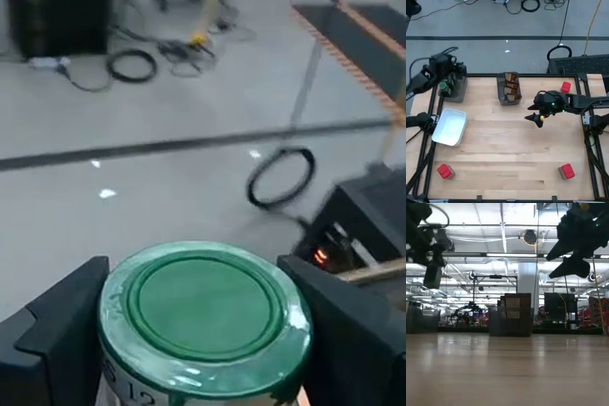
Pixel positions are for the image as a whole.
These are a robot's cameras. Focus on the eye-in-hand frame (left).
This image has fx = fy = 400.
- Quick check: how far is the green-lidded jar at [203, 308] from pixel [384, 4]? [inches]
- I get 157 inches.
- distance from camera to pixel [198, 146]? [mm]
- 1794 millimeters.
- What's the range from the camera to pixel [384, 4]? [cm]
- The camera is 344 centimeters from pixel [384, 4].
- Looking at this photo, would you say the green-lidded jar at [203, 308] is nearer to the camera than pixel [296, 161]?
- Yes
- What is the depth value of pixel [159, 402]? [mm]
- 73 millimeters or so.
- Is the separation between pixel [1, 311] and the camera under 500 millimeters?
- No
